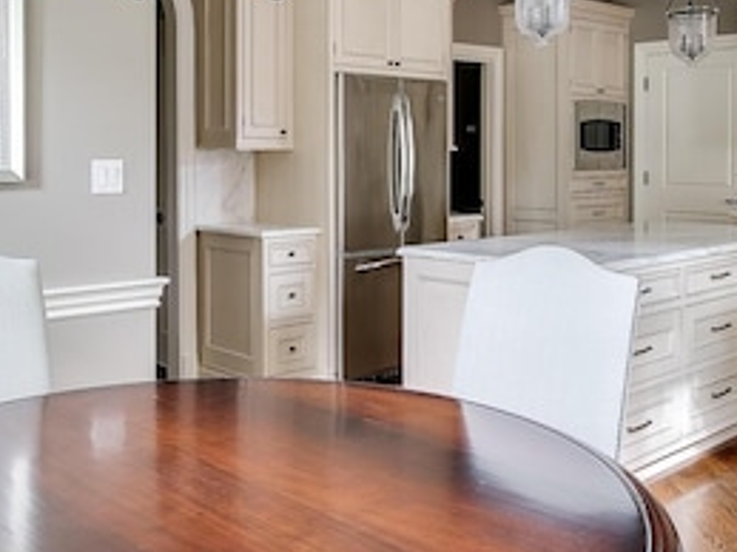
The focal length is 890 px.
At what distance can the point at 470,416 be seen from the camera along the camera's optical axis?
5.68 feet

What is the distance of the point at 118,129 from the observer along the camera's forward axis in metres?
2.93

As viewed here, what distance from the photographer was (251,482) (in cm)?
138

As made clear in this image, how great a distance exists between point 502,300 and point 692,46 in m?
2.84

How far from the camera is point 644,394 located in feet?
11.1

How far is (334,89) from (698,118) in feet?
9.97

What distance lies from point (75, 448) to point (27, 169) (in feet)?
4.78

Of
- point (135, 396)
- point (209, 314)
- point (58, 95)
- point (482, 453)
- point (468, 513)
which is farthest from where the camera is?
point (209, 314)

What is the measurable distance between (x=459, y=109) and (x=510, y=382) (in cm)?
373

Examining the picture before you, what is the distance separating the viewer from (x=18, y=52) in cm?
262

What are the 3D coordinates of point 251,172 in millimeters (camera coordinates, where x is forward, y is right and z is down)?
(4872, -654, -585)

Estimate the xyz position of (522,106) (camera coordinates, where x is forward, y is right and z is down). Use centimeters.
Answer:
(626, 108, -121)

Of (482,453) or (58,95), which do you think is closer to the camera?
(482,453)

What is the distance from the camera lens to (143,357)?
3.13m

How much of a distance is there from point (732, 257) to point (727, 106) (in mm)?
2664

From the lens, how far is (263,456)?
1.50m

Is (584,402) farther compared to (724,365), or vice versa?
(724,365)

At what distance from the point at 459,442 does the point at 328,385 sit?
462mm

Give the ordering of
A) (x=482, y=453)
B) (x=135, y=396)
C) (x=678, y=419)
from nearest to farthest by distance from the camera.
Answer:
(x=482, y=453) < (x=135, y=396) < (x=678, y=419)

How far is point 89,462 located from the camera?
1.45 meters

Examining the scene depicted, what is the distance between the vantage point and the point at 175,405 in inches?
70.8

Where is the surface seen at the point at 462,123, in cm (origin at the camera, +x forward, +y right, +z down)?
(556, 58, -97)

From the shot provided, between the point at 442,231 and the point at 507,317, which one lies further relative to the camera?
the point at 442,231
